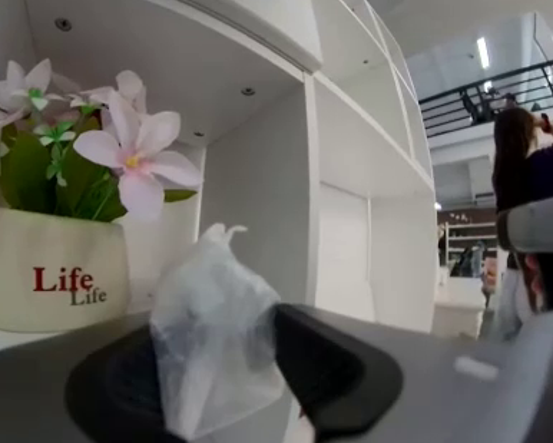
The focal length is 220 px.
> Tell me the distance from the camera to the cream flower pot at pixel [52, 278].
approximately 8.6 cm
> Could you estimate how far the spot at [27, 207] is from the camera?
approximately 8.3 cm
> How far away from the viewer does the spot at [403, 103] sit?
approximately 50.1 cm
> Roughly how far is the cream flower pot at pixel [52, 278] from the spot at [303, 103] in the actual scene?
approximately 24.4 cm
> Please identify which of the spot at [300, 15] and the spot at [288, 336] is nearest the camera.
the spot at [288, 336]
